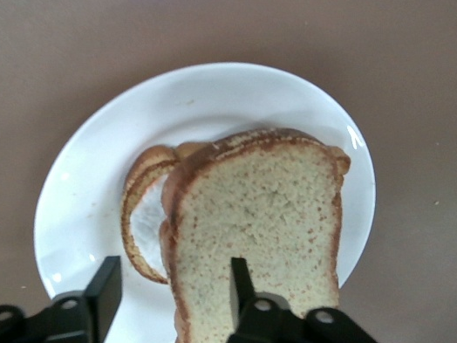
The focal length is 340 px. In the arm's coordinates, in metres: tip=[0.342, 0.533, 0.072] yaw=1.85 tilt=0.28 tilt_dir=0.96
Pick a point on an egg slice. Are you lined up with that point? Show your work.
Egg slice: pixel (147, 204)
Spot straight below the gripper: (174, 257)
Offset right in the picture ≈ -0.012 m
Offset up in the picture ≈ 0.016 m
Picture right, in the arm's axes = (cos(yaw), sin(yaw)) = (cos(1.85), sin(1.85)) = (-0.276, 0.961)
Picture up, in the arm's axes = (-sin(yaw), cos(yaw)) = (-0.961, -0.276)
Move = offset right × picture right + offset up × picture up = -0.012 × (-0.276, 0.961) + 0.016 × (-0.961, -0.276) = (-0.012, -0.016) m
New position = tip + move = (0.342, 0.533) + (-0.012, -0.016) = (0.330, 0.517) m
Length of the move = √((-0.012)² + (-0.016)²) = 0.02000 m
Lined up (within 0.02 m)? 0.02000 ≥ 0.02, so no
